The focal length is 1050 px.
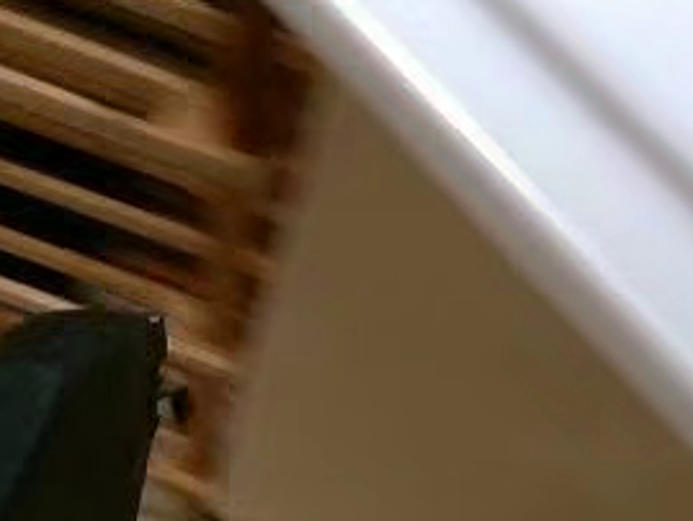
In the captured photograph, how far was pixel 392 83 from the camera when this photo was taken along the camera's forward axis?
0.130 meters

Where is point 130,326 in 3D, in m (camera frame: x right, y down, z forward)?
(-0.019, 0.006, 0.093)

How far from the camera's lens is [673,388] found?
9.7cm

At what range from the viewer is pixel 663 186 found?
120 mm

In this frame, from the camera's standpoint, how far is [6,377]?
7.7cm

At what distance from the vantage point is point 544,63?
13.5 centimetres

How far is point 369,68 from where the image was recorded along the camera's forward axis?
0.132 metres

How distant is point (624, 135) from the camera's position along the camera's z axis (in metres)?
0.126

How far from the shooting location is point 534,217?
0.378ft

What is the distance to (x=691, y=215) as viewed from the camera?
4.61 inches
